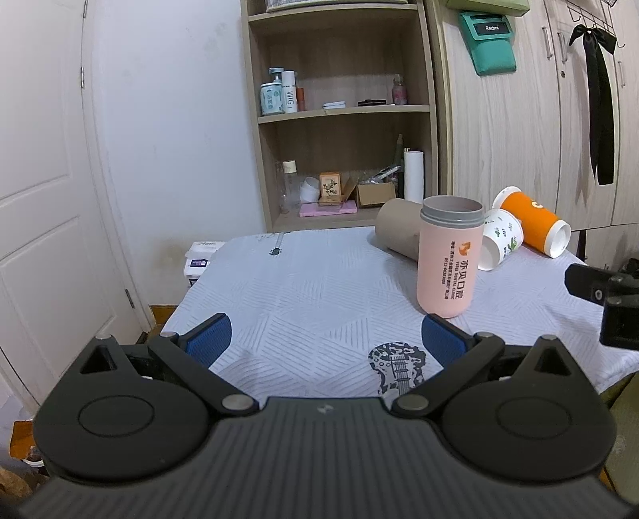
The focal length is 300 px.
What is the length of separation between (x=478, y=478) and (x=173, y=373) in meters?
0.077

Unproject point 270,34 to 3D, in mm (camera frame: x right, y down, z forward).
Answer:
(-165, -661, 754)

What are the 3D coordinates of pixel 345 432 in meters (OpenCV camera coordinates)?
(0.005, 0.037, 0.051)

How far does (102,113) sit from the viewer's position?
3.241 feet

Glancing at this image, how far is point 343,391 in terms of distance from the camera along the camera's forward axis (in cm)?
20.8

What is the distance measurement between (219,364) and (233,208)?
40.07 inches

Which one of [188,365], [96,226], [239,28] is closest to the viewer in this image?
[188,365]

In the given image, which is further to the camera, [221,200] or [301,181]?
[221,200]

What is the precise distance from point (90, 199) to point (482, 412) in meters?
1.432

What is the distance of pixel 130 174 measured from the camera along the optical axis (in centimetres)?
111.6

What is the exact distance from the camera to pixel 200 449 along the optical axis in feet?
0.143

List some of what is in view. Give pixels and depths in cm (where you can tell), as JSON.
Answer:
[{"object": "orange paper cup", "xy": [533, 226], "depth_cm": 37.4}, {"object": "white door", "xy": [40, 200]}, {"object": "pink cup", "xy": [447, 260], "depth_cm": 24.4}, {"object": "beige cup", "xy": [399, 232], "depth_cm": 38.3}, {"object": "white striped cloth", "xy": [304, 288], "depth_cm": 35.9}, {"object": "white leaf-print paper cup", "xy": [499, 244], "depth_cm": 32.8}]

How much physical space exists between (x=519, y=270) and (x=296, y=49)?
3.114 ft

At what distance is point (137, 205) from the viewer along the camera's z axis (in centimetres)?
117.4

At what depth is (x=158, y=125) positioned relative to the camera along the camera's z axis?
1042 mm

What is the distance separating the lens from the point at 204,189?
115.5 centimetres

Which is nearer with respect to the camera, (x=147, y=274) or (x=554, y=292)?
(x=554, y=292)

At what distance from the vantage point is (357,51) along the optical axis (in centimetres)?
85.9
